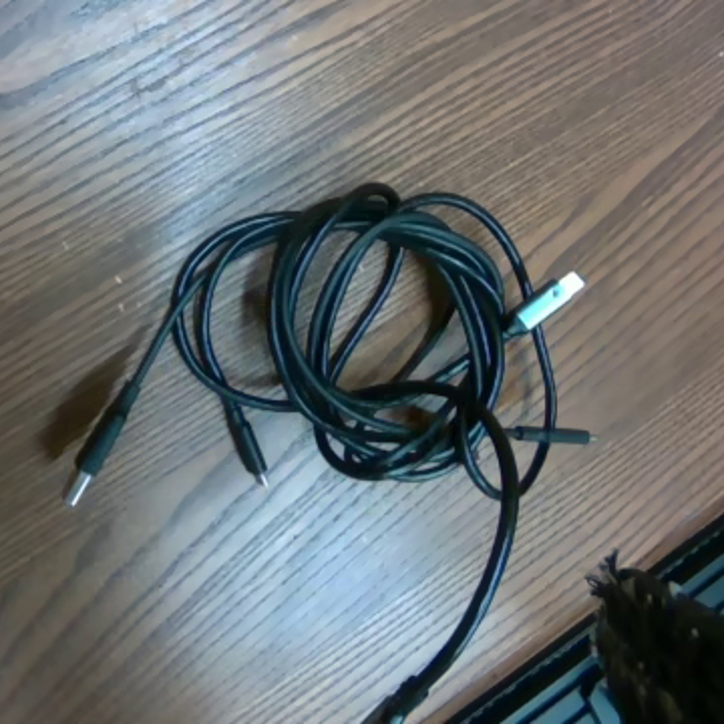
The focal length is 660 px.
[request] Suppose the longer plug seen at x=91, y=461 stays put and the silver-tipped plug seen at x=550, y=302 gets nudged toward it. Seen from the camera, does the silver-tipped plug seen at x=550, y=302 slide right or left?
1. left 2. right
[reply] 1. left
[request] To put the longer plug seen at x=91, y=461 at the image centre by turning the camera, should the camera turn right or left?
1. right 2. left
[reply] 2. left
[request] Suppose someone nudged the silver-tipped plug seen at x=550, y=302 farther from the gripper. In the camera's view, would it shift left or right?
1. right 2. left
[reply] 1. right
